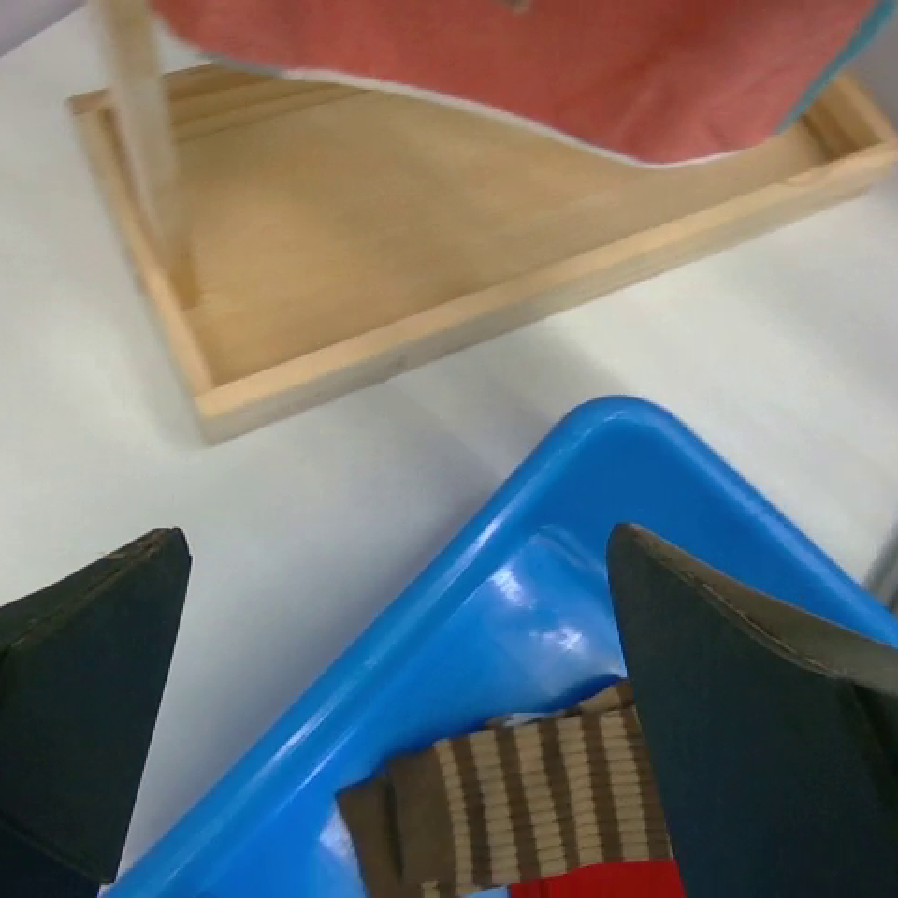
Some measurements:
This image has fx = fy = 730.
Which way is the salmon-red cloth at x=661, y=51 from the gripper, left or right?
Right

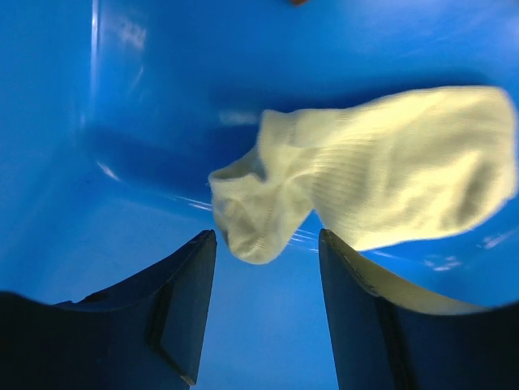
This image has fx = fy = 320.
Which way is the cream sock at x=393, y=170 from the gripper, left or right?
Right

